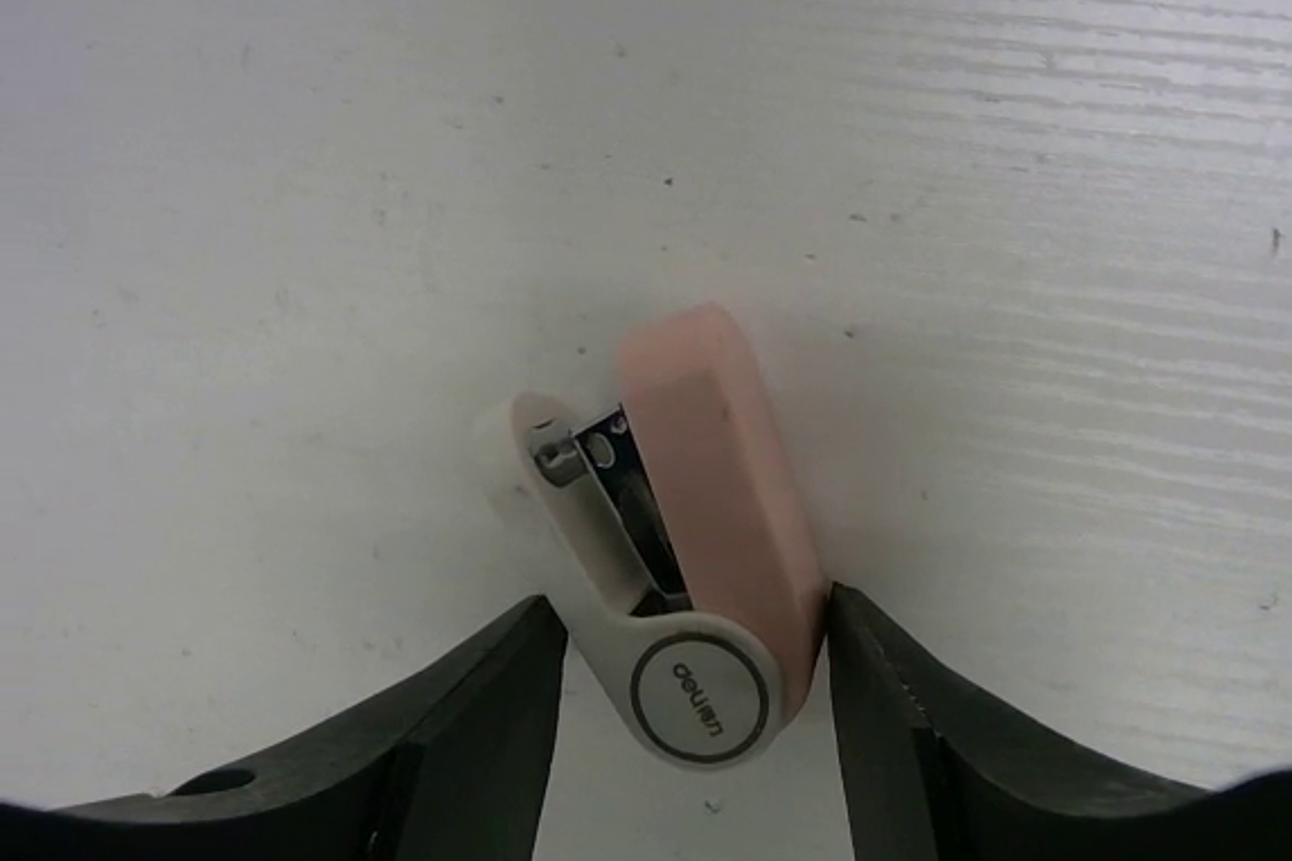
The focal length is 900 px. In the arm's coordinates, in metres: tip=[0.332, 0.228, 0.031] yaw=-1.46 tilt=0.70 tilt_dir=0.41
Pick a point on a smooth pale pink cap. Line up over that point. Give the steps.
Smooth pale pink cap: pixel (693, 395)
Spot straight below the gripper: (694, 612)
Gap right in the image ≈ 0.006 m
Gap up in the image ≈ 0.039 m
Image right, in the arm's axes = (cos(yaw), sin(yaw)) = (cos(-1.46), sin(-1.46)) = (0.111, -0.994)
Image up, in the arm's axes = (-sin(yaw), cos(yaw)) = (0.994, 0.111)
Move = gap right · image right + gap up · image up = 0.006 · (0.111, -0.994) + 0.039 · (0.994, 0.111) = (0.039, -0.002) m
Goal = tip + move = (0.332, 0.228) + (0.039, -0.002) = (0.371, 0.226) m
Length of the move = √(0.039² + (-0.002)²) = 0.039 m
Lined up to begin with (within 0.02 m)? 0.039 ≥ 0.02, so no
